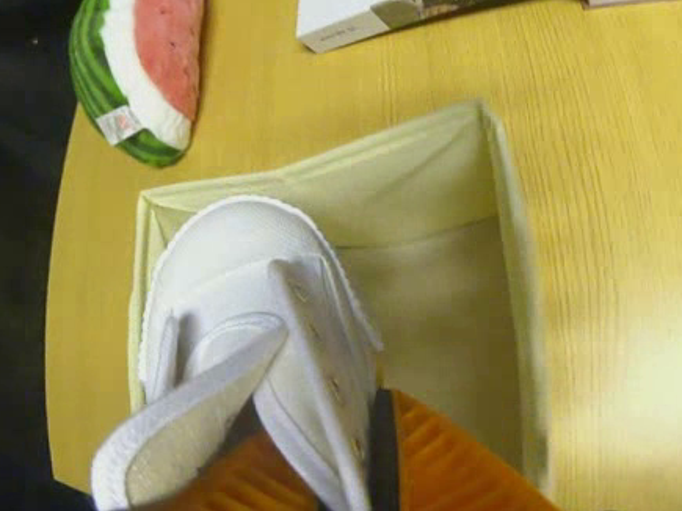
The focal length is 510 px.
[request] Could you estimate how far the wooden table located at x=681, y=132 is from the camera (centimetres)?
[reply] 30.6 centimetres
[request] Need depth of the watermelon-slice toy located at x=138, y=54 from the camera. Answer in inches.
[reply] 16.5 inches
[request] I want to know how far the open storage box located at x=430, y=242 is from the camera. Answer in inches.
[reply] 14.5 inches
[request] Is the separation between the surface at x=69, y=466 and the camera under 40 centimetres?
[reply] No
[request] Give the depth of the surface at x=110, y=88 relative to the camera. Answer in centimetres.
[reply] 43.1 centimetres
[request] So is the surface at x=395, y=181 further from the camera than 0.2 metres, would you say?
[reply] Yes
